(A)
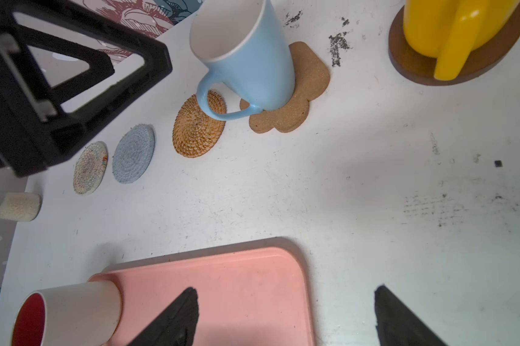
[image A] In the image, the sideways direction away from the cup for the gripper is right.
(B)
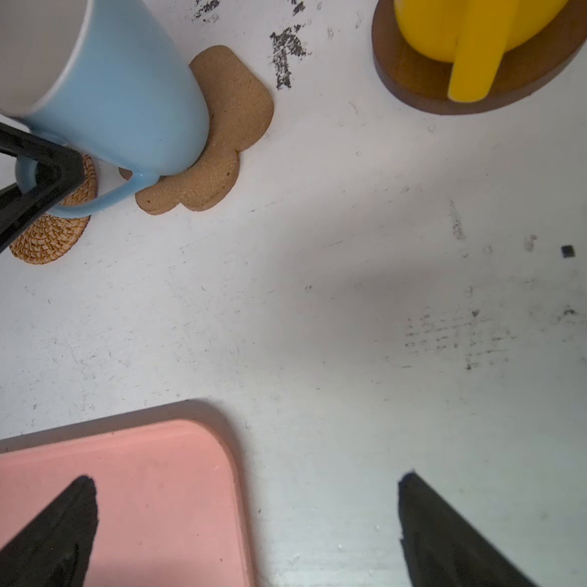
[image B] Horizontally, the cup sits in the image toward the right.
